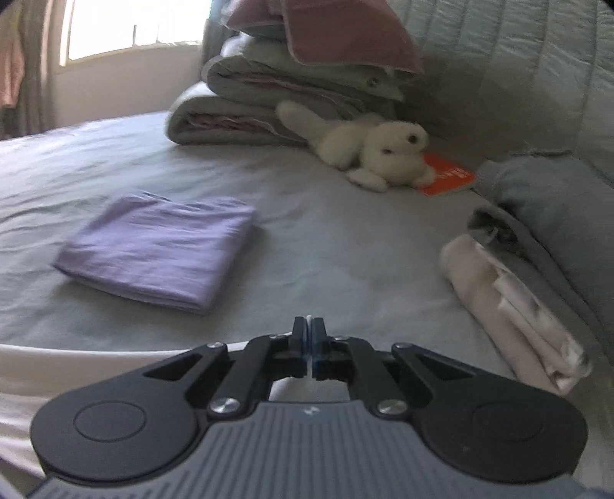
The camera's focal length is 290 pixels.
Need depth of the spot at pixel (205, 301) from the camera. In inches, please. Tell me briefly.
Its depth is about 8.2 inches.

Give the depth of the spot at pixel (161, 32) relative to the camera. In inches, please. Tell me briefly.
64.4 inches, roughly.

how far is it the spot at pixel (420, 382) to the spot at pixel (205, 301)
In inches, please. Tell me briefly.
7.0 inches

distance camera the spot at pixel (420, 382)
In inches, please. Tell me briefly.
Roughly 2.6 inches.

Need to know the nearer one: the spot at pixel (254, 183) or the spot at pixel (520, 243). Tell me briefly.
The closer one is the spot at pixel (520, 243).

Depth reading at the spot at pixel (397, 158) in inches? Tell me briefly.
It's about 18.1 inches away.

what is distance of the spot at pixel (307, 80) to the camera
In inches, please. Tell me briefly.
That's 22.9 inches.

